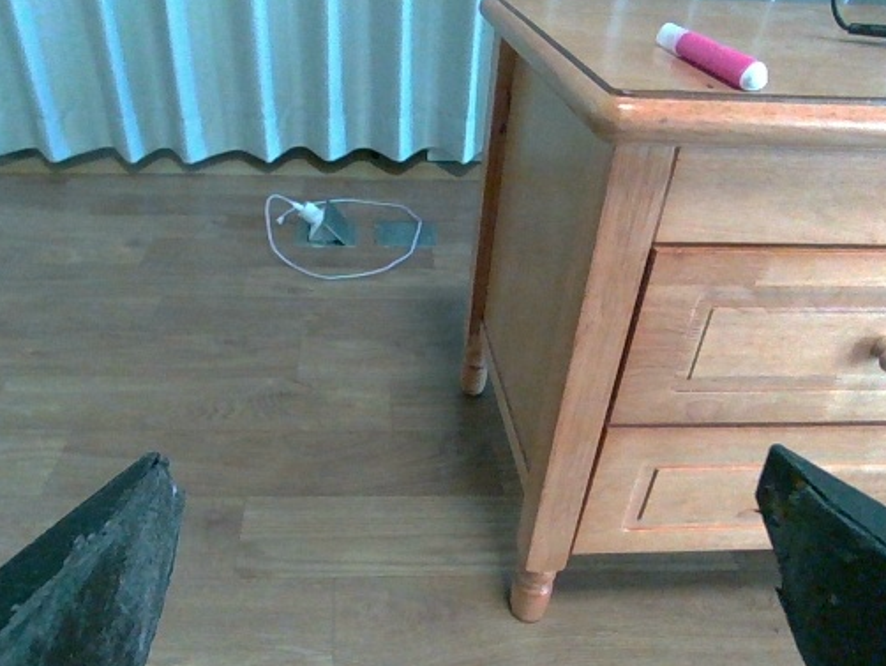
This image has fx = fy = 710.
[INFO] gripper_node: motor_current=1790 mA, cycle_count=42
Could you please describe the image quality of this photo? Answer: The photo is somewhat grainy, but the main objects are still easy to make out.
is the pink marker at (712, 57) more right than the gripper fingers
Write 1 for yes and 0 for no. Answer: 1
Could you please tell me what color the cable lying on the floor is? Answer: The cable on the floor is white.
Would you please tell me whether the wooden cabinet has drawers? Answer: Yes, it does.
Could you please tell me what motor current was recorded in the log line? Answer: The recorded motor current was 1790 mA.
